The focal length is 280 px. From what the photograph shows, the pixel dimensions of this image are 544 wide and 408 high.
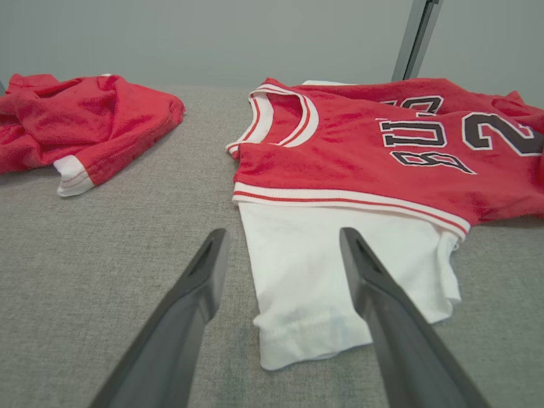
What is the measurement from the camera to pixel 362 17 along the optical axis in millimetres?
590

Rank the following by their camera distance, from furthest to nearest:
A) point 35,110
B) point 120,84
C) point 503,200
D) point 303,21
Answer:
1. point 303,21
2. point 120,84
3. point 35,110
4. point 503,200

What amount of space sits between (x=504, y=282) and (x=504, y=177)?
0.371 feet

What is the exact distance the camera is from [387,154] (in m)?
0.244

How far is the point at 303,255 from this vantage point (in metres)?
0.166

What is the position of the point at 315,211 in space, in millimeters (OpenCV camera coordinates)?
(30, 5, 189)

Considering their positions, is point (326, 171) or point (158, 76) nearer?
point (326, 171)

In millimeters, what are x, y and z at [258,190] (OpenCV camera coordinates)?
(-10, -10, 199)

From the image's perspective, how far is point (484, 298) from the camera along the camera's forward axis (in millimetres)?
149

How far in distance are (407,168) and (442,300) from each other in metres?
0.124

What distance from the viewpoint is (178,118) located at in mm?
291

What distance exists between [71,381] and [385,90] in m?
0.345

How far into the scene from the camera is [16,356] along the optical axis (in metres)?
0.132

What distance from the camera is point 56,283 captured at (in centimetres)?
15.8

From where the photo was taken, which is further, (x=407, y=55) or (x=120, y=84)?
(x=407, y=55)

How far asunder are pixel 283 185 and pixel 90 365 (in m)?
0.150

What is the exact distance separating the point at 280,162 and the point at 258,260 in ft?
0.264

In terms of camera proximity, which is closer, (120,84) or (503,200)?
(503,200)

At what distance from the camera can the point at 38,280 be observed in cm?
16.0

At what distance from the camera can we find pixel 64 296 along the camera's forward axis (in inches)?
6.01

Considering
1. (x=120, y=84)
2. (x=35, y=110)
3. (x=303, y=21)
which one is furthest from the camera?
(x=303, y=21)

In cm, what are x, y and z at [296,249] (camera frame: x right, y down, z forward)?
(1.5, 2.8, 16.9)

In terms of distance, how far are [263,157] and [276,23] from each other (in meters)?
0.533
